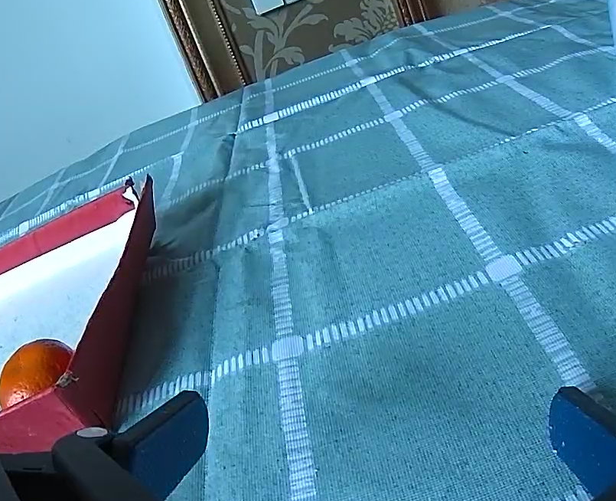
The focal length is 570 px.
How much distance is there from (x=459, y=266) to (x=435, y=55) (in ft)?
1.05

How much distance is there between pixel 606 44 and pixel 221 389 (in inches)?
15.08

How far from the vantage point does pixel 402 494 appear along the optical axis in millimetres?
149

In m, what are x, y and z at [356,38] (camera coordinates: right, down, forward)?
(0.074, -0.349, 0.899)

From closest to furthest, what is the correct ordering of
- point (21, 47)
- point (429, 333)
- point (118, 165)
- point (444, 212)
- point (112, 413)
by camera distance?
point (429, 333) < point (112, 413) < point (444, 212) < point (118, 165) < point (21, 47)

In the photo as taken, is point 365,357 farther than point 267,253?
No

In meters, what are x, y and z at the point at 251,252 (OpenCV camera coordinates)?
(-0.030, 0.001, 0.298)

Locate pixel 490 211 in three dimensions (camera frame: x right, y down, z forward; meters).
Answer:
(0.082, -0.018, 0.250)

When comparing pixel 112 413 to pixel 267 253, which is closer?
pixel 112 413

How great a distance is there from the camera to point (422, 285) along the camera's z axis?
0.23 metres

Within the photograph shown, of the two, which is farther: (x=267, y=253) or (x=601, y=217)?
(x=267, y=253)

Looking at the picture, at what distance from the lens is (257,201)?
0.35m

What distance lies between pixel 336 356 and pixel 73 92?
812 millimetres

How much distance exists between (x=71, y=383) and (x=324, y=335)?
3.99 inches

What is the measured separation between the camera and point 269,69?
0.87m

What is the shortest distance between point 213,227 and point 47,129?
0.67 meters

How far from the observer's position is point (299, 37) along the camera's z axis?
86.6 centimetres

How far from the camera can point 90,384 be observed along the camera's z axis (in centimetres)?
21.7

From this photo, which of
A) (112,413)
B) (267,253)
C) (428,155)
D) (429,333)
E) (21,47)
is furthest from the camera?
(21,47)

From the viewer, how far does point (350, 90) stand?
0.48 m

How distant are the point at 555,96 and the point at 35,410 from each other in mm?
334

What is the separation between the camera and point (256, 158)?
16.43 inches

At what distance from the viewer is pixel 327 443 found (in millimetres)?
176
